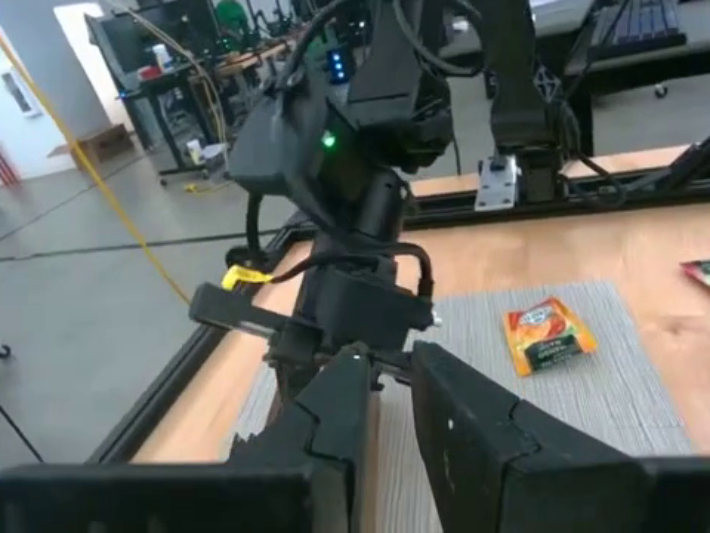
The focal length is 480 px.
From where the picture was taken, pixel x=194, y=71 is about 3.98m away.
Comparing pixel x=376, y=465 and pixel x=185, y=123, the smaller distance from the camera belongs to pixel x=376, y=465.
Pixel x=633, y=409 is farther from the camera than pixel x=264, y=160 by 0.09m.
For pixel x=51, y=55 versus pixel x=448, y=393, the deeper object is pixel x=51, y=55.
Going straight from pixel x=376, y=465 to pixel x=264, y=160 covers 0.24m.
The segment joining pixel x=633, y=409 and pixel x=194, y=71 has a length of 4.31m.
